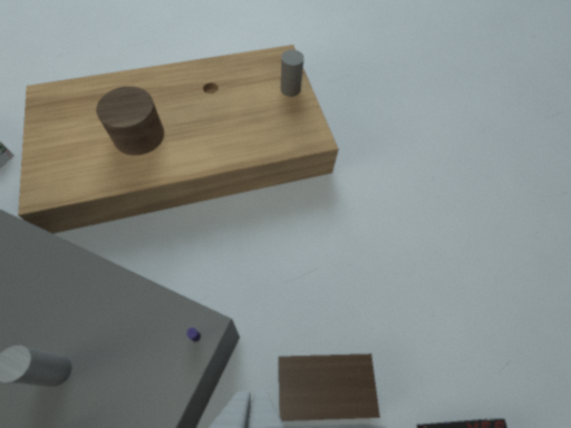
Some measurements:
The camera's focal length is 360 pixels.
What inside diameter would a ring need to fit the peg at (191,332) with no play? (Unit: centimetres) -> 0.4
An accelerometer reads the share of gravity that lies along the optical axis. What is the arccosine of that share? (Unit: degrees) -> 28
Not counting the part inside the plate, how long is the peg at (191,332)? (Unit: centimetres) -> 1.0
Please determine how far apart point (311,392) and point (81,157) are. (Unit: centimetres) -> 19.5
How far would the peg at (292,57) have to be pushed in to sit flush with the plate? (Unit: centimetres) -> 2.7
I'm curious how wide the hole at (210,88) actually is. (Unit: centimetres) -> 1.1
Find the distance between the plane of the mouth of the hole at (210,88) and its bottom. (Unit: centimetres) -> 0.7
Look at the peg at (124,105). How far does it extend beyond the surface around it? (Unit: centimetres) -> 2.7
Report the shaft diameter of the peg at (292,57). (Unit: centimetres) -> 1.5
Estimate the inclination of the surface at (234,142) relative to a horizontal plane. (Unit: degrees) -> 0
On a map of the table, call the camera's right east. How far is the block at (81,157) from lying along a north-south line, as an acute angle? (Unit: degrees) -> 70
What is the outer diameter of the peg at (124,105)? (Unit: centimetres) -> 3.3
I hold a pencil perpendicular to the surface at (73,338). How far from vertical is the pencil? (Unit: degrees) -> 0
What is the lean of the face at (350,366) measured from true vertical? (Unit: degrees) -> 90
